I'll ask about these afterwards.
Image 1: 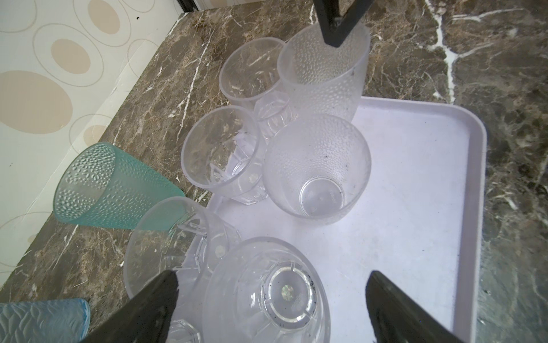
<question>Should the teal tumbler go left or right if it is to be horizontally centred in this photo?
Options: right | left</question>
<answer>right</answer>
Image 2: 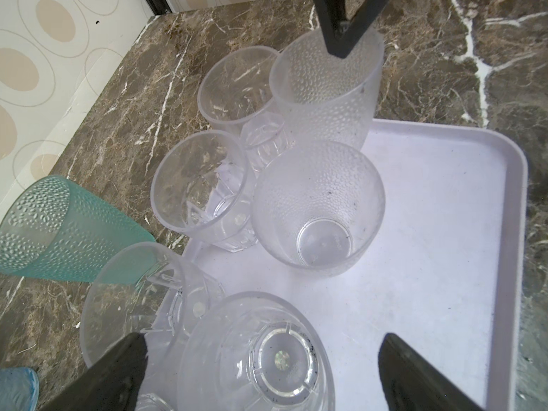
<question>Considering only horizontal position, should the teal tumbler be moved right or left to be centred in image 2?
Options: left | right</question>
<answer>right</answer>
